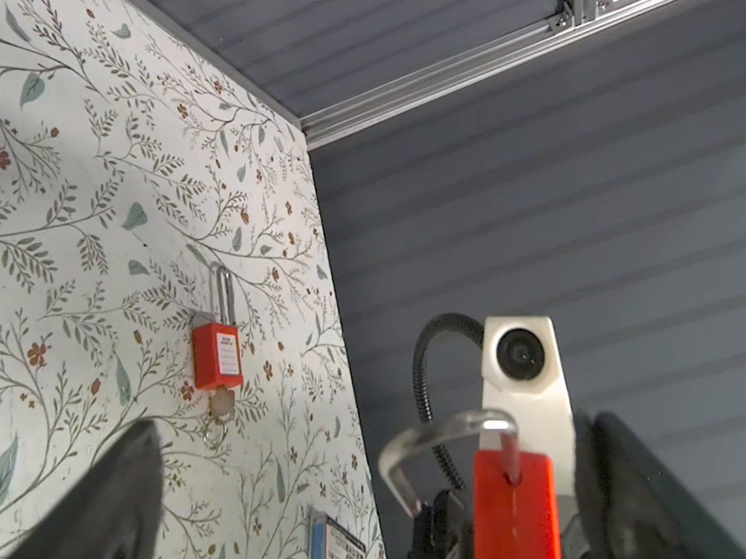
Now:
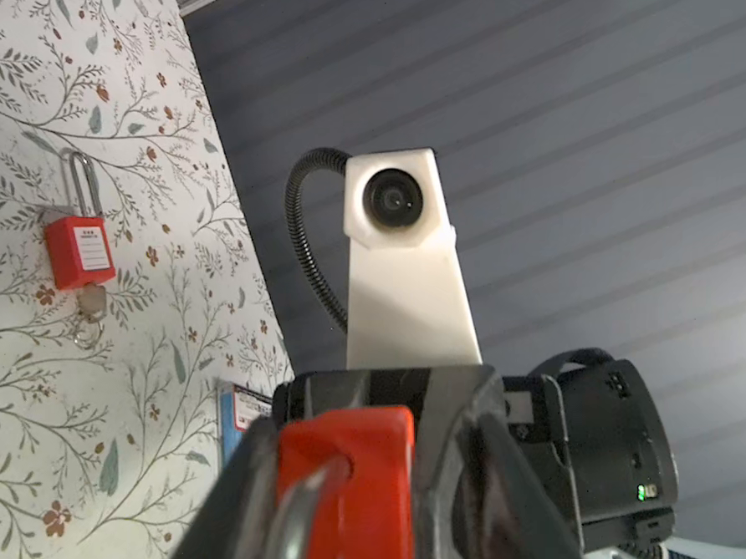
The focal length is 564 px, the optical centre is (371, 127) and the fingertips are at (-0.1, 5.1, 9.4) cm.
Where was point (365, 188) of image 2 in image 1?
[498, 342]
